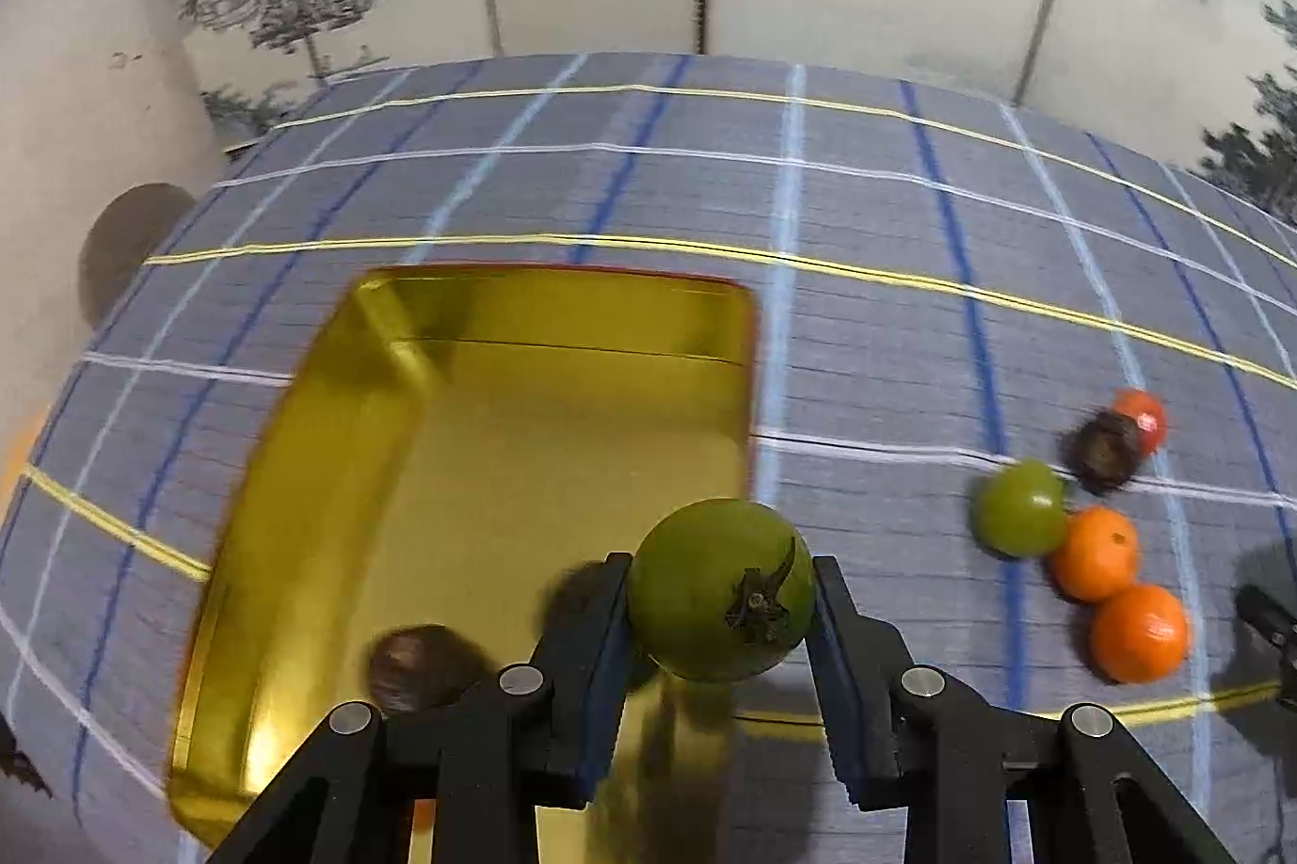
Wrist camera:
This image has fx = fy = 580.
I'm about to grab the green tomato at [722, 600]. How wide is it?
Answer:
approx. 3.5 centimeters
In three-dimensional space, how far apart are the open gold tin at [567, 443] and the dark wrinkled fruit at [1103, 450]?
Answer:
approx. 22.5 centimeters
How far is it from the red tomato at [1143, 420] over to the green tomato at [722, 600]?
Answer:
approx. 22.8 centimeters
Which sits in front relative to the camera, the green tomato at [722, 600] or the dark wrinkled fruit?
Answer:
the green tomato
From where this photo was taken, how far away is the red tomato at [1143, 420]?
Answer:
approx. 21.1 centimeters
